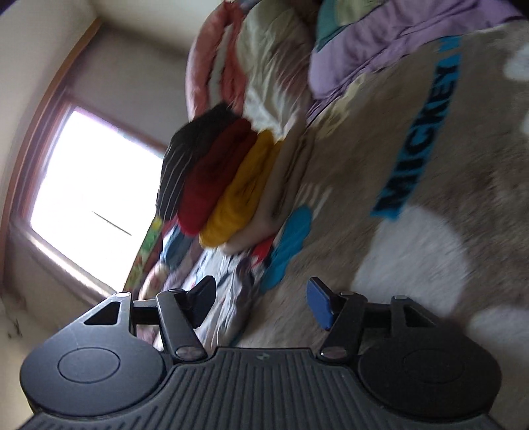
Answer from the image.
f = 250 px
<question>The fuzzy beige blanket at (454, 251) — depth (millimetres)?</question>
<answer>83</answer>
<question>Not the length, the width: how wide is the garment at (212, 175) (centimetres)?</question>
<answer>5.4</answer>
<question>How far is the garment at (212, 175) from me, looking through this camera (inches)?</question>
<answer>13.0</answer>
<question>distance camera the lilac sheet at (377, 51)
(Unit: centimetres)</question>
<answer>25.2</answer>
